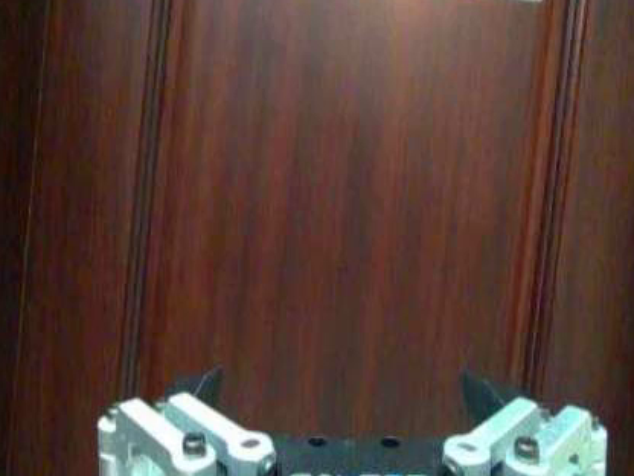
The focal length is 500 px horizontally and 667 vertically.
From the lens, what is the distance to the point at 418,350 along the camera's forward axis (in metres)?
0.518

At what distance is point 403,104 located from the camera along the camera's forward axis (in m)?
0.508

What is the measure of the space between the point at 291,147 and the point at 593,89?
309 millimetres

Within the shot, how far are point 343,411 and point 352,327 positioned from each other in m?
0.068

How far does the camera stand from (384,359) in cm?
52.1

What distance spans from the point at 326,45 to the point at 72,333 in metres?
0.356

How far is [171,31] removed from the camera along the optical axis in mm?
516

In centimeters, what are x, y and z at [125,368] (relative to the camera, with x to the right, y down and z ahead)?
(-20.6, 10.5, 53.4)

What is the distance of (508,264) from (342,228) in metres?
0.173

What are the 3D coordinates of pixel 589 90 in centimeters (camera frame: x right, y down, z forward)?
(27.4, -11.2, 49.5)

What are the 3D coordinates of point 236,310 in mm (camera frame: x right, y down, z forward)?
(-86, 57, 527)

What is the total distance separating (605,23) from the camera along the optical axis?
1.612 ft

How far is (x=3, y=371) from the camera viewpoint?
0.515 meters

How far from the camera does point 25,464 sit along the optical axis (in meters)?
0.540

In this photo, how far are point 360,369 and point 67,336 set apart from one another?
314mm

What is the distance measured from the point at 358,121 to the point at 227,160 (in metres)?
0.141

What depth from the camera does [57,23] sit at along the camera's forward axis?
20.37 inches

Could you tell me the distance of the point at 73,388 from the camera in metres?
0.536
